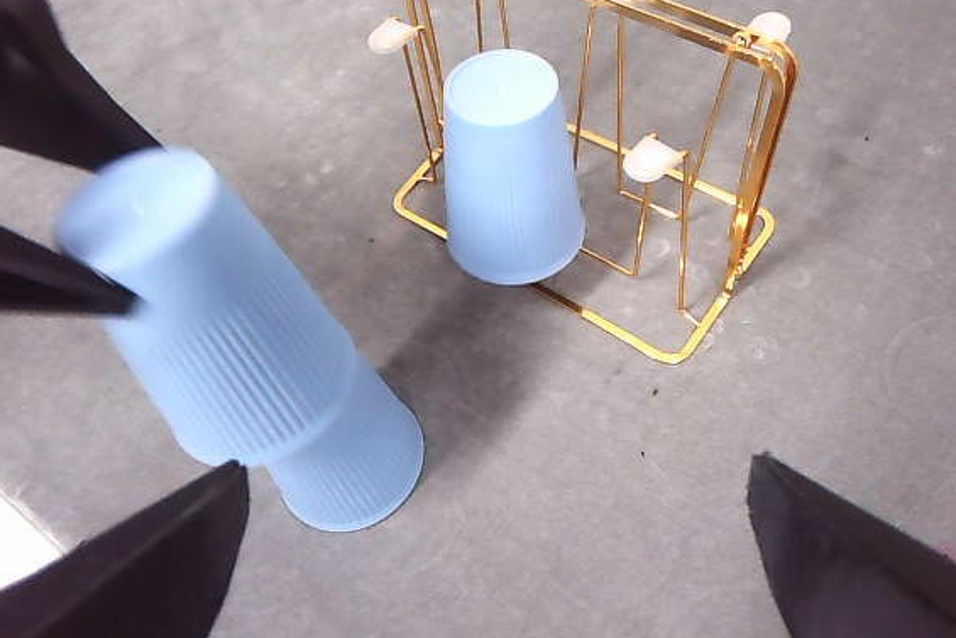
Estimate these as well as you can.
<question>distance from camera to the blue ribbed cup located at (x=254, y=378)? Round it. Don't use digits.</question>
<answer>twenty-nine centimetres</answer>
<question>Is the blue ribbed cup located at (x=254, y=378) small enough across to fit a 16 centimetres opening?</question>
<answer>yes</answer>
